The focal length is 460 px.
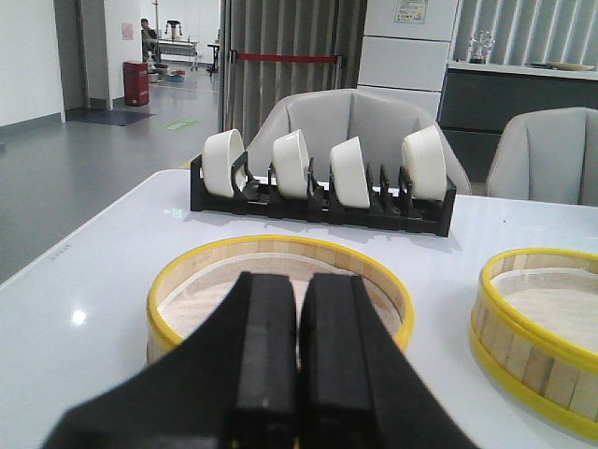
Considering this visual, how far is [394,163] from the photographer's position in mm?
1017

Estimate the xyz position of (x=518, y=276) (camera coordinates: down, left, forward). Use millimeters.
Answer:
(79, -238, 504)

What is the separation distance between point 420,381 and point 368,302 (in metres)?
0.026

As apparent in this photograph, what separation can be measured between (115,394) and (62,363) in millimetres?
374

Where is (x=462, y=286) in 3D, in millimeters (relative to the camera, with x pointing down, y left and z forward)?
(101, -197, 560)

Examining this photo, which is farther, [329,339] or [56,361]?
[56,361]

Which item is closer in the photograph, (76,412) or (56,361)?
(76,412)

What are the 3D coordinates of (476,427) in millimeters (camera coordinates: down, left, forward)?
(170, -135, 352)

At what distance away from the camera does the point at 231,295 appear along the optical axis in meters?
0.103

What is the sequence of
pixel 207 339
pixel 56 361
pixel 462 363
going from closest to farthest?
pixel 207 339, pixel 56 361, pixel 462 363

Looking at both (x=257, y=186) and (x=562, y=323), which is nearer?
(x=562, y=323)

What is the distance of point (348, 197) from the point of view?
0.701m

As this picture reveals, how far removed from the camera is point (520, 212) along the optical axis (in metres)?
0.833

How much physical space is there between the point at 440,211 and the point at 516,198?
0.380m

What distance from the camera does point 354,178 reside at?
0.686 m

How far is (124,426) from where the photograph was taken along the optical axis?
6.2 cm

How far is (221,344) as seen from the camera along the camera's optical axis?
0.084 metres

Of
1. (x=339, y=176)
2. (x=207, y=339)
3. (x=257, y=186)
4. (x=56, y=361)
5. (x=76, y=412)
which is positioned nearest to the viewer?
(x=76, y=412)

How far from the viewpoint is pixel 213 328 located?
0.089 metres

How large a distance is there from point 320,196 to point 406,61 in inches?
101.65

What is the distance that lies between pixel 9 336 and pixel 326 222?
0.435m

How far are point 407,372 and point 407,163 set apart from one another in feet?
2.137

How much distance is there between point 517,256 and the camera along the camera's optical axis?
50.2cm
